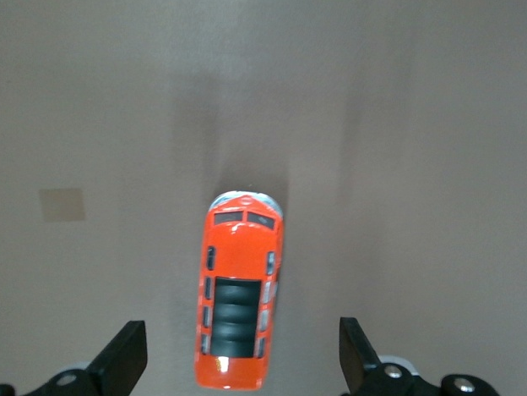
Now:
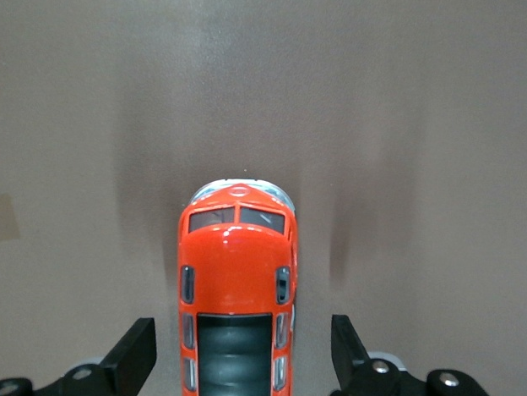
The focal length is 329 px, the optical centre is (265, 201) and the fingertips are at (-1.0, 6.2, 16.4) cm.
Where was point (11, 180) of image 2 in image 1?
[84, 179]
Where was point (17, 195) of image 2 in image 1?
[87, 190]
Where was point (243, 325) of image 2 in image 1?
[243, 286]
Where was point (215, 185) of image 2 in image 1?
[230, 195]
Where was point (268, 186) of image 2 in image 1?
[266, 198]
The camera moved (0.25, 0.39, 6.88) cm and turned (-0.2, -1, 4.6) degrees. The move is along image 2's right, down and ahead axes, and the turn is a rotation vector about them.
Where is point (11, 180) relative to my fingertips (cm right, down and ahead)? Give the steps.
In image 1: (84, 179)
Lens distortion: small
Without the rotation = (84, 179) rotated by (0.2, 1, -4.6) degrees = (90, 192)
Shift in x = 90 - 11 = 79 px
Pixels from centre = 90 - 265 = -175 px
Depth = (focal length · move right - pixels from centre · move ahead) / shift = (329 · 0.25 - (-175) · 6.88) / 79 = (82.25 - (-1204)) / 79 = 1286.25 / 79 = 16.3 cm
Right of the camera ≈ -12.8 cm
Down from the camera ≈ -1.0 cm
Offset = (right, down, depth) - fingertips = (-12.8, -1.0, 16.3) - (-1.0, 6.2, 16.4) = (-11.8, -7.2, -0.1) cm
Between the fingers? no
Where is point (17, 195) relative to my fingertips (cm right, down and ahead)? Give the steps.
In image 1: (87, 190)
Lens distortion: small
Without the rotation = (87, 190) rotated by (0.2, 1, -4.6) degrees = (94, 203)
Shift in x = 94 - 17 = 77 px
Pixels from centre = 94 - 265 = -171 px
Depth = (focal length · move right - pixels from centre · move ahead) / shift = (329 · 0.25 - (-171) · 6.88) / 77 = (82.25 - (-1176.48)) / 77 = 1258.73 / 77 = 16.3 cm
Right of the camera = (x - centre x) · depth / focal length = (17 - 265) · 16.3 / 329 = -12.3 cm
Down from the camera = (y - centre y) · depth / focal length = (195 - 201) · 16.3 / 329 = -0.3 cm
Offset = (right, down, depth) - fingertips = (-12.3, -0.3, 16.3) - (-1.0, 6.2, 16.4) = (-11.3, -6.5, -0.1) cm
Between the fingers? no
